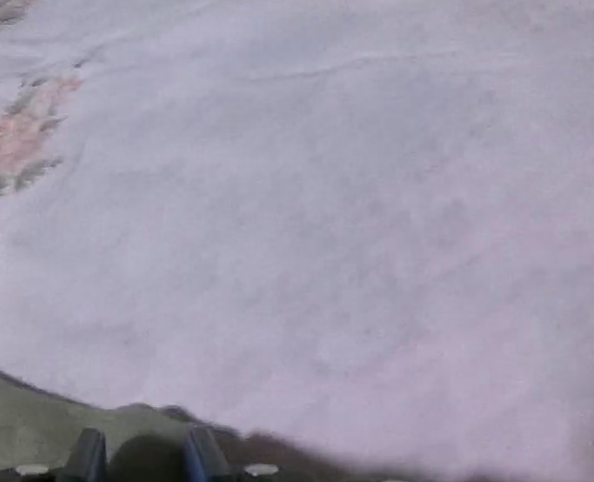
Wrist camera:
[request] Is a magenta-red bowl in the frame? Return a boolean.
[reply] False
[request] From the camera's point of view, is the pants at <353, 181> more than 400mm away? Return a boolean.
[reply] Not in frame
[request] Guess how far the spot at pixel <190, 279> is from the lens.
[reply] 234mm
